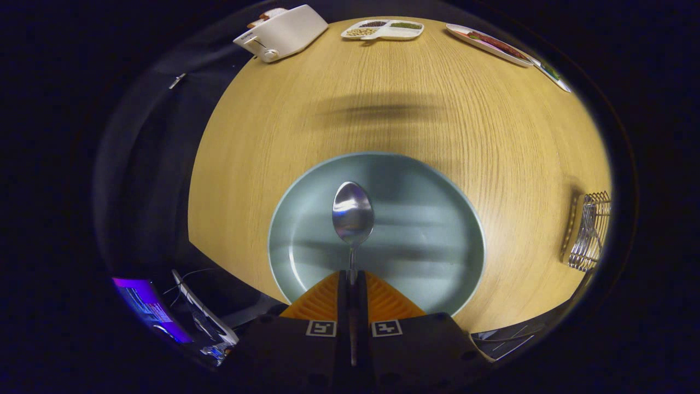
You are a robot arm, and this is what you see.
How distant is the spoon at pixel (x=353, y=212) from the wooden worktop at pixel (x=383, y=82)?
18.9 cm.
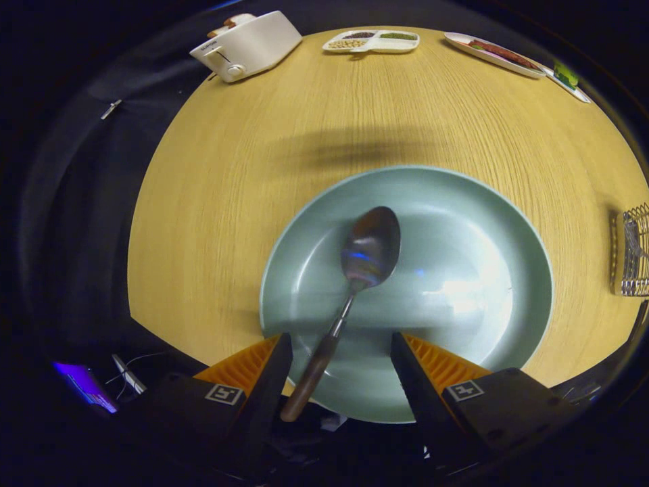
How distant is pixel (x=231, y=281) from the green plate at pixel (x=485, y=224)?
23.1 cm.
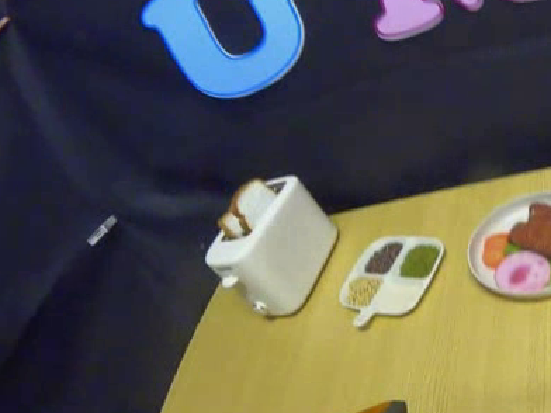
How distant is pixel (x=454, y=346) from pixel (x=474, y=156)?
45.3 cm.
